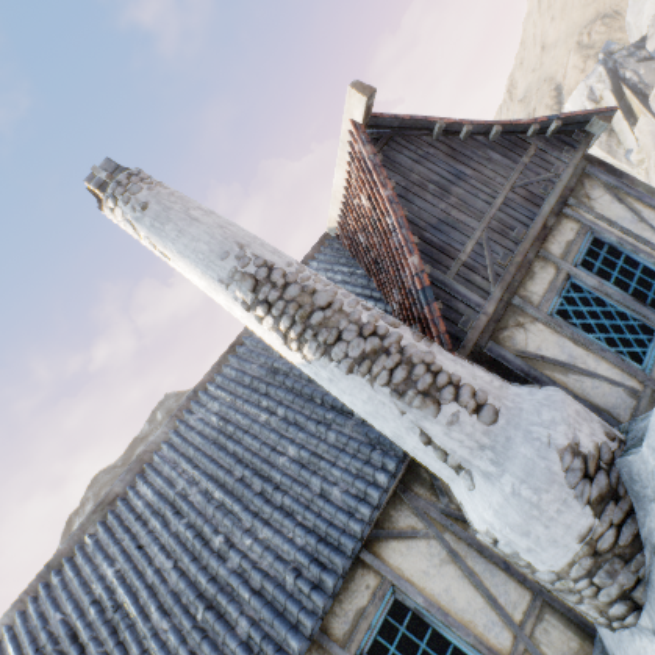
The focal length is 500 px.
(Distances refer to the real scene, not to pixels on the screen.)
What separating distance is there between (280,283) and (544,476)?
10.4 ft

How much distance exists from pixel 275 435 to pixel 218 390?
1625 mm

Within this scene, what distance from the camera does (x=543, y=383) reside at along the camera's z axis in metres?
5.92

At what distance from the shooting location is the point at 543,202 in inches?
264

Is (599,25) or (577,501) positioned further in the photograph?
(599,25)

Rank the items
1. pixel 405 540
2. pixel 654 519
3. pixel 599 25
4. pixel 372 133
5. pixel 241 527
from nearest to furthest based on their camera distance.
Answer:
pixel 654 519 < pixel 405 540 < pixel 241 527 < pixel 372 133 < pixel 599 25

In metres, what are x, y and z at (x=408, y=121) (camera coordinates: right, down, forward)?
(1.15, -2.93, 6.73)

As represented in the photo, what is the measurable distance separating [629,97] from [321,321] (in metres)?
32.4

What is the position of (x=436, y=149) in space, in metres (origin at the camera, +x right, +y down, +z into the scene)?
(1.57, -2.57, 6.89)

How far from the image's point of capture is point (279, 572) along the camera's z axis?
565 cm

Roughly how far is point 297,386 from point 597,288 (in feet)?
13.9

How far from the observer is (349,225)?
8.37 m

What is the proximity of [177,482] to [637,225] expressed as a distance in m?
7.36

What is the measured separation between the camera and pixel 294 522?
590cm

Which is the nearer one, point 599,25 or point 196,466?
point 196,466

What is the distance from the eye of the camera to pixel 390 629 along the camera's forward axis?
5.57 m

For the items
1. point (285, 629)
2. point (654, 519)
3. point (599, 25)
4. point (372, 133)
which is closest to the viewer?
point (654, 519)

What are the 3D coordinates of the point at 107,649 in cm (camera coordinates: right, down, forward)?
(-247, 355, 611)

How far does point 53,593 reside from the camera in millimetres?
7021

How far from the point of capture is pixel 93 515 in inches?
296

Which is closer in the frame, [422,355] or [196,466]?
[422,355]

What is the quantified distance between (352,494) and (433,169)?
170 inches

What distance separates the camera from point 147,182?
6.02 meters
